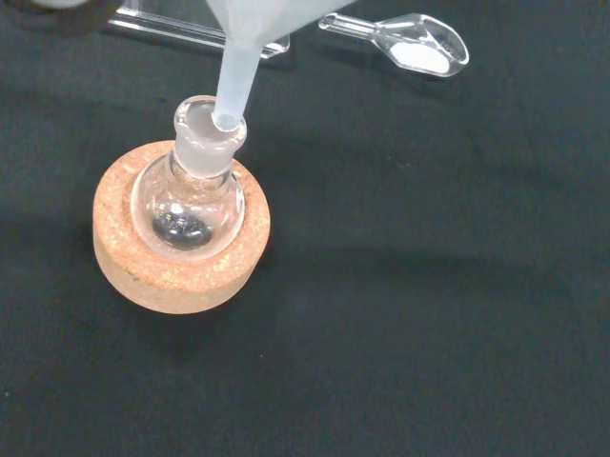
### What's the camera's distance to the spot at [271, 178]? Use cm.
About 32.1 centimeters.

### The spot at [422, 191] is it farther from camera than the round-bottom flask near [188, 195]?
Yes

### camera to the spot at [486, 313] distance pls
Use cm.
It's about 32.4 centimeters away.

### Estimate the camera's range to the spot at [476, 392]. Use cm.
Close to 29.9 centimeters.

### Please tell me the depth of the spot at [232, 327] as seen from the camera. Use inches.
The depth is 10.8 inches.

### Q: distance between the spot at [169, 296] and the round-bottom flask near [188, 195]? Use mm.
45 millimeters

